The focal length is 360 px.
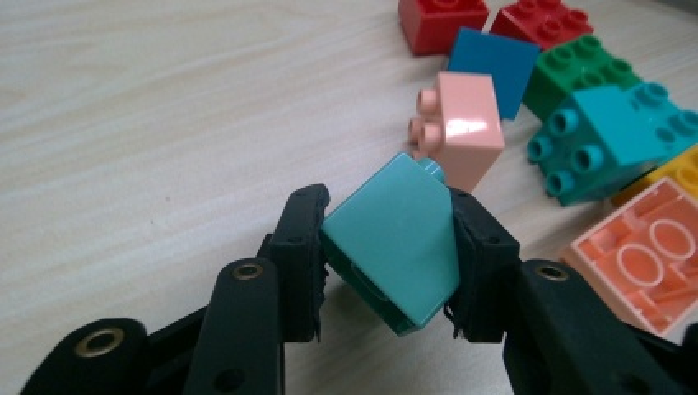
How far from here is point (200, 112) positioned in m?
0.15

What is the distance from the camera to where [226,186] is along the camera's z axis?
13.6 cm

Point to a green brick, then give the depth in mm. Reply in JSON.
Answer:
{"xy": [581, 74], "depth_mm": 140}

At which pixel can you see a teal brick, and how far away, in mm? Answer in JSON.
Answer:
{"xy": [392, 242], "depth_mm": 83}

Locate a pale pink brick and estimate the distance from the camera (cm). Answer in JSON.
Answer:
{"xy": [465, 116], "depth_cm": 11.7}

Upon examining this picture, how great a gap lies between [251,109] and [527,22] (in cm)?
13.1

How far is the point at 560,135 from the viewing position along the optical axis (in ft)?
0.42

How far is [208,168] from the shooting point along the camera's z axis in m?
0.14

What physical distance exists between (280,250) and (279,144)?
8.1 centimetres

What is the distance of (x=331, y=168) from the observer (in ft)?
0.47

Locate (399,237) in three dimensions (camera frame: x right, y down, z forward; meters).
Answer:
(0.012, 0.009, 0.084)

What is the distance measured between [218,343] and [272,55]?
148mm

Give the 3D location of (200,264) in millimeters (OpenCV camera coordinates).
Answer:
(-51, 23, 122)

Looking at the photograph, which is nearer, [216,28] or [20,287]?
[20,287]

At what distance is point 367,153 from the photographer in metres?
0.15

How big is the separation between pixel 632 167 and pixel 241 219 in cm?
13.4

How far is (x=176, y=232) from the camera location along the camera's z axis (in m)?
0.13

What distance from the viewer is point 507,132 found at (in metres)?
0.15

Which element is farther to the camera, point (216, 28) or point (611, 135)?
point (216, 28)

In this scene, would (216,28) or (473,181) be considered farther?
(216,28)
